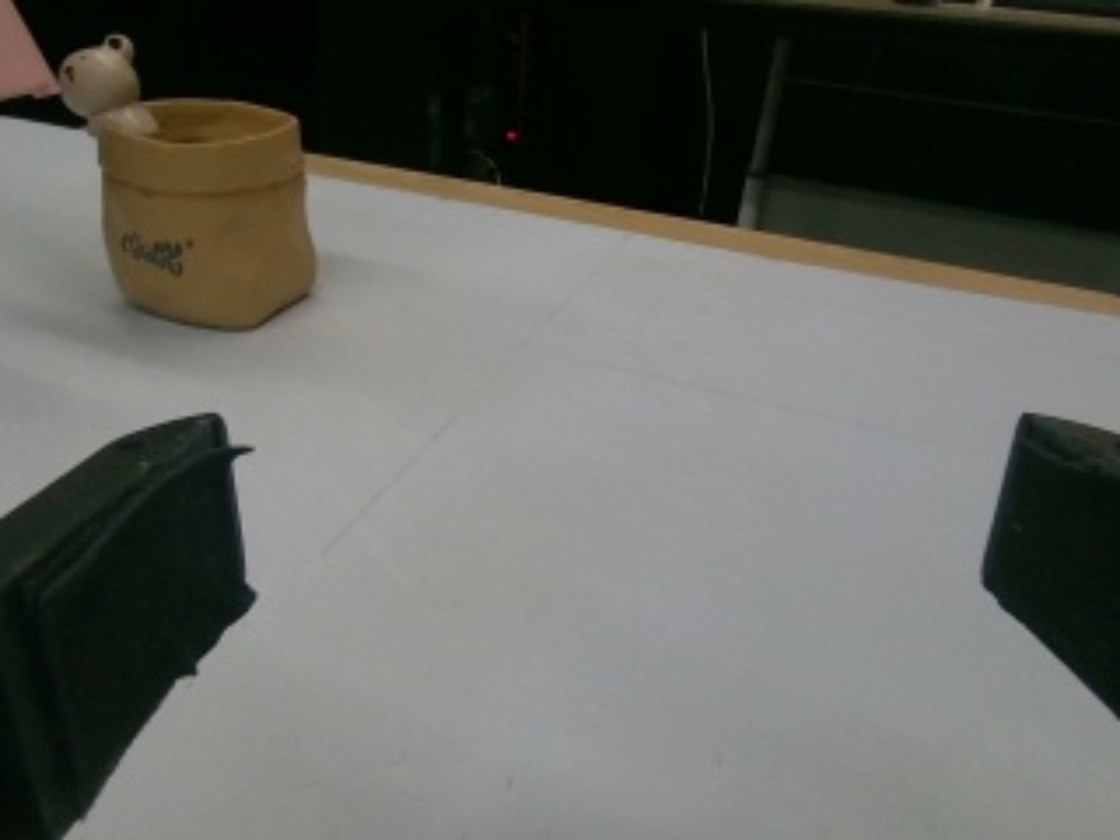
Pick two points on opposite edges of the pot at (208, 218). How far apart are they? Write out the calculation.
Real span ≈ 8.0 cm
Edges: (103, 204), (299, 149)
Span in the image = √((299 − 103)² + (204 − 149)²) = 204 px
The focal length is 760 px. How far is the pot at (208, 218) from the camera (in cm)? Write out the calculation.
Distance from the camera = focal length × real span ÷ span in the image = 760 × 8.0 ÷ 204 = 29.8 cm
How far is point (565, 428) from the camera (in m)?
0.265
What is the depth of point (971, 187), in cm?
147.8
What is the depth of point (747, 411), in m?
0.280
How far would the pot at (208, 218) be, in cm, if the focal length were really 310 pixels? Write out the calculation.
Distance from the camera = focal length × real span ÷ span in the image = 310 × 8.0 ÷ 204 = 12.2 cm
